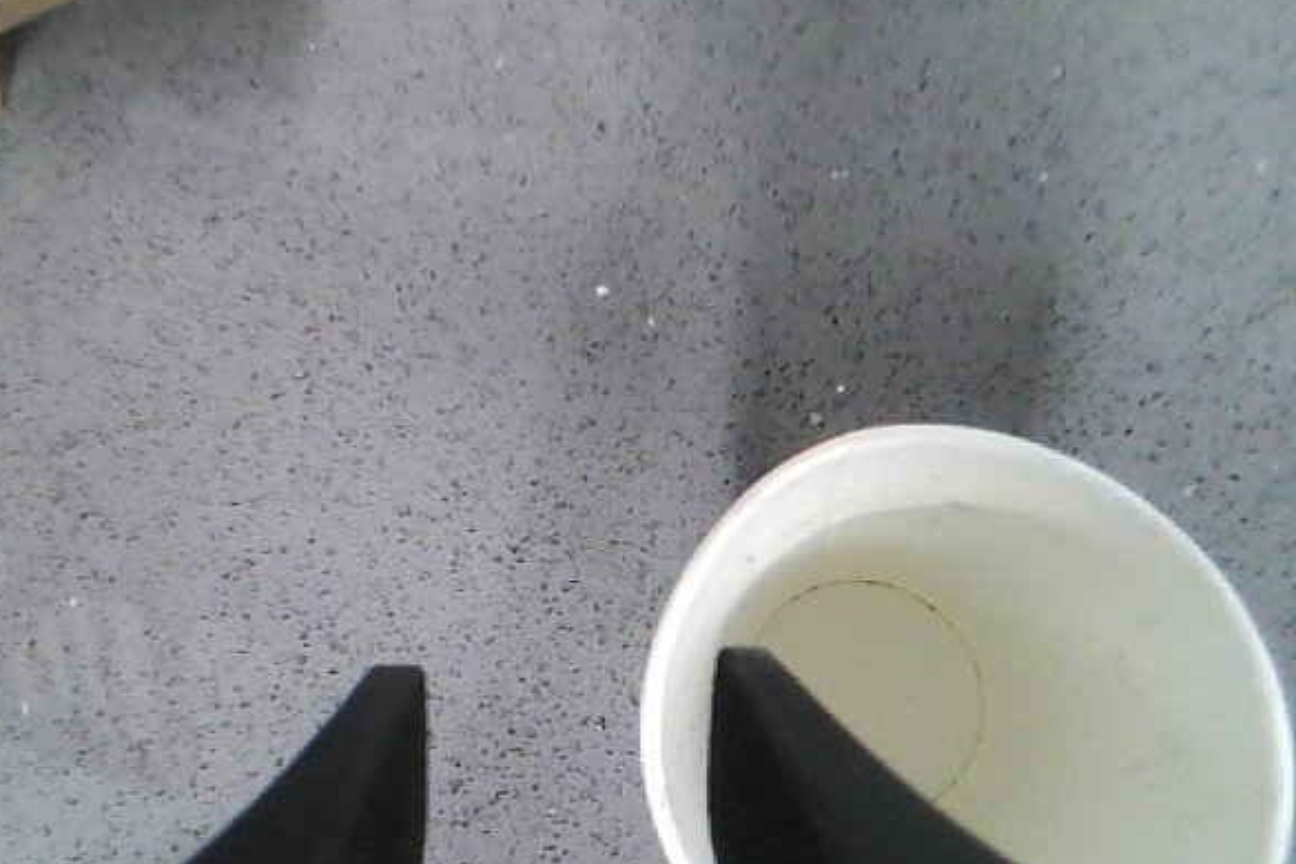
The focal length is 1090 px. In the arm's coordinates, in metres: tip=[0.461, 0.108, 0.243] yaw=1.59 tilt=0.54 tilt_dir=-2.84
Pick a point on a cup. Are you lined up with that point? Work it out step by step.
Cup: at (1009, 623)
Going straight down, the gripper lands at: (662, 651)
Offset right in the image ≈ 0.075 m
Offset up in the image ≈ 0.009 m
Image right, in the arm's axes = (cos(yaw), sin(yaw)) = (cos(1.59), sin(1.59)) = (-0.019, 1.000)
Image up, in the arm's axes = (-sin(yaw), cos(yaw)) = (-1.000, -0.019)
Move = offset right · image right + offset up · image up = 0.075 · (-0.019, 1.000) + 0.009 · (-1.000, -0.019) = (-0.010, 0.075) m
New position = tip + move = (0.461, 0.108) + (-0.010, 0.075) = (0.451, 0.183) m
Distance to move = √((-0.010)² + 0.075²) = 0.076 m
Lined up (within 0.02 m)? 0.076 ≥ 0.02, so no
